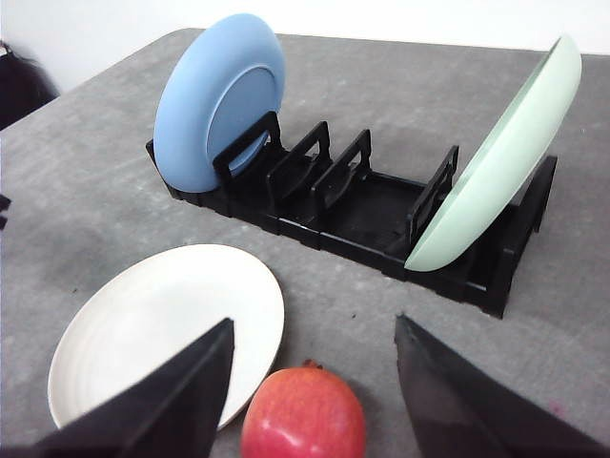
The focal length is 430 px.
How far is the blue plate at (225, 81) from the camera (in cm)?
42.0
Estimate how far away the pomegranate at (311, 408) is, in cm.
26.6
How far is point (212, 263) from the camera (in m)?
0.42
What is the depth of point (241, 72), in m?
0.40
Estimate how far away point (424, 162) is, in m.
0.50
